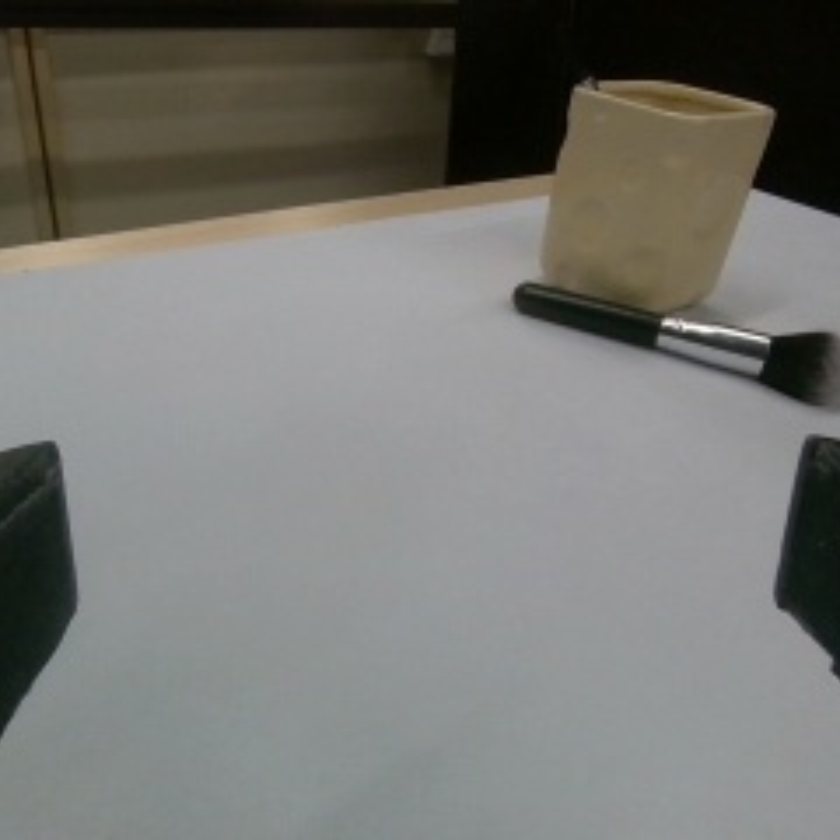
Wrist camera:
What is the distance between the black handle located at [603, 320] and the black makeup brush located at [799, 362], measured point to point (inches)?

3.6

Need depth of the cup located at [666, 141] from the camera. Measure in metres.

0.359

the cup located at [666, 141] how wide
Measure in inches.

3.8

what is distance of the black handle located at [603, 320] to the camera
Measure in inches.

15.4

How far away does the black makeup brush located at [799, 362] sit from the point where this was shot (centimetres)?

35.0

